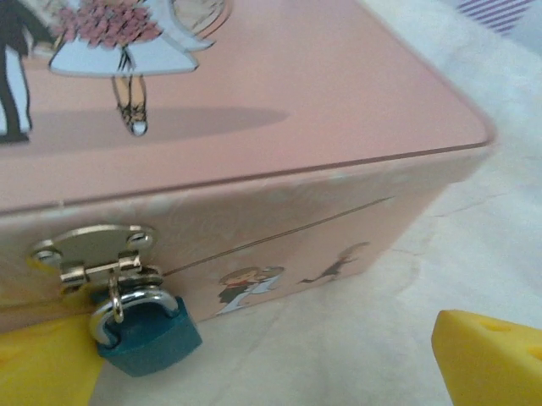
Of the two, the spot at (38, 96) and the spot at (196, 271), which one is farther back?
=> The spot at (196, 271).
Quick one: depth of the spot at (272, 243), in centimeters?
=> 9.4 cm.
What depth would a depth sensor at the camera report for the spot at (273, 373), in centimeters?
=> 12.6 cm.
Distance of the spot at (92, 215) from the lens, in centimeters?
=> 5.7 cm.
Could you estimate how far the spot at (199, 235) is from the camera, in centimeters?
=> 7.6 cm.
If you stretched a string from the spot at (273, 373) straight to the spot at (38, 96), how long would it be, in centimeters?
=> 11.6 cm.
